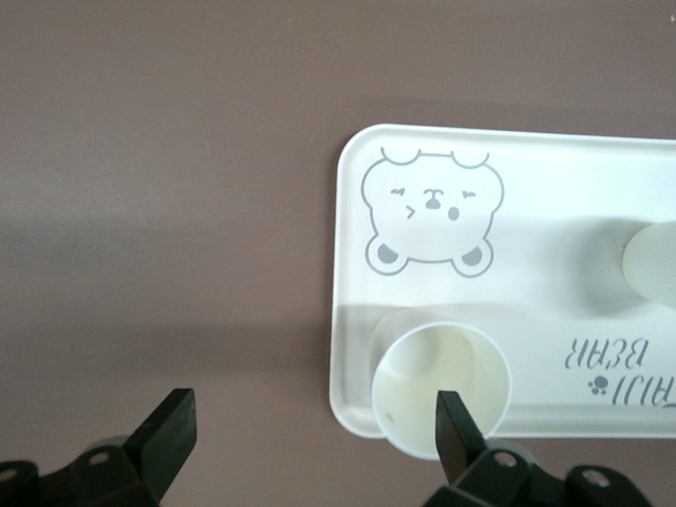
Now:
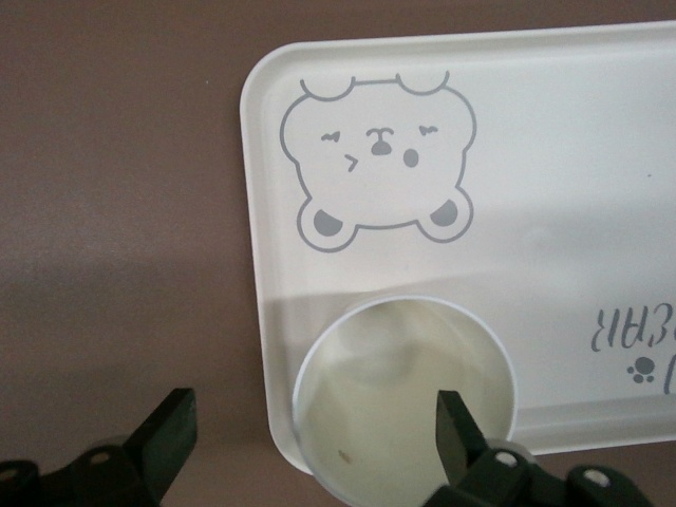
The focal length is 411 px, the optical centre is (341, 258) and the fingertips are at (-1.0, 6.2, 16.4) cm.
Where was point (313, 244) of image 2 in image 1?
[375, 268]
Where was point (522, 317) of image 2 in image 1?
[518, 338]
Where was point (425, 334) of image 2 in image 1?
[448, 342]
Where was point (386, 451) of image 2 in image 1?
[416, 418]
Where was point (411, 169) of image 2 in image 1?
[452, 221]
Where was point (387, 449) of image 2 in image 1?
[416, 416]
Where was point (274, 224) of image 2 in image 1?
[349, 250]
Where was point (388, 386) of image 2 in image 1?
[417, 376]
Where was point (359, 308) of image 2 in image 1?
[403, 320]
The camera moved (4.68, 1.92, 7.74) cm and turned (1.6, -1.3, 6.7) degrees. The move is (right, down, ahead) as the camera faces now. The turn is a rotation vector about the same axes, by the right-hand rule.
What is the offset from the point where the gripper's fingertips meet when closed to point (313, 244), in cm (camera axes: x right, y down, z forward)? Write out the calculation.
Same point in image 1: (375, 268)
Lens distortion: small
With the camera's turn undone = (375, 268) rotated by (-1.6, 1.3, -6.7) degrees = (386, 275)
Disparity in x = 386 − 313 = 73 px
Pixels from centre = 386 − 341 = 45 px
Depth = (focal length × move right − pixels from centre × move ahead) ÷ disparity = (411 × 4.68 − 45 × 7.74) ÷ 73 = (1923.48 − 348.3) ÷ 73 = 1575.18 ÷ 73 = 21.6 cm
Right of the camera = (x − centre x) × depth ÷ focal length = (313 − 341) × 21.6 ÷ 411 = -1.5 cm
Down from the camera = (y − centre y) × depth ÷ focal length = (244 − 258) × 21.6 ÷ 411 = -0.7 cm
From the fingertips = (right, down, depth) − fingertips = (-1.5, -0.7, 21.6) − (-1.0, 6.2, 16.4) = (-0.5, -6.9, 5.2) cm
Would the fingertips close on that exact spot? no
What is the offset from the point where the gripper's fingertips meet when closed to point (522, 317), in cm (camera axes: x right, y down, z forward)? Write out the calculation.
Same point in image 1: (518, 338)
Lens distortion: small
With the camera's turn undone = (518, 338) rotated by (-1.6, 1.3, -6.7) degrees = (539, 329)
Disparity in x = 539 − 522 = 17 px
Pixels from centre = 539 − 341 = 198 px
Depth = (focal length × move right − pixels from centre × move ahead) ÷ disparity = (411 × 4.68 − 198 × 7.74) ÷ 17 = (1923.48 − 1532.52) ÷ 17 = 390.96 ÷ 17 = 23.0 cm
Right of the camera = (x − centre x) × depth ÷ focal length = (522 − 341) × 23.0 ÷ 411 = 10.1 cm
Down from the camera = (y − centre y) × depth ÷ focal length = (317 − 258) × 23.0 ÷ 411 = 3.3 cm
From the fingertips = (right, down, depth) − fingertips = (10.1, 3.3, 23.0) − (-1.0, 6.2, 16.4) = (11.1, -2.9, 6.6) cm
Would the fingertips close on that exact spot? no
